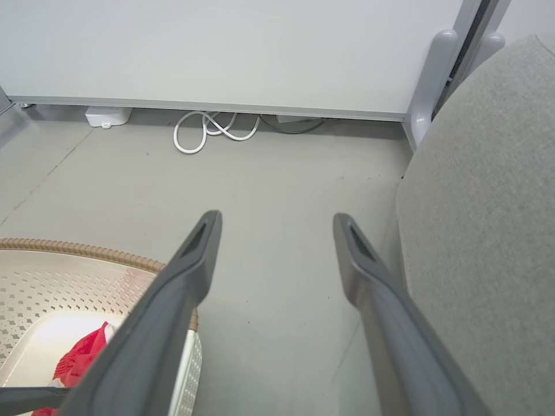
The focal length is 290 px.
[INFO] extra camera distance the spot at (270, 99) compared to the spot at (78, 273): 28.2 centimetres
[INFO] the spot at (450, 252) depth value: 22.0 centimetres
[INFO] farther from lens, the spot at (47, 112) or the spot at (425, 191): the spot at (47, 112)
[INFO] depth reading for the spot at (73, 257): 28.8 centimetres
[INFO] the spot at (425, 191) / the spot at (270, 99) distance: 40.6 centimetres
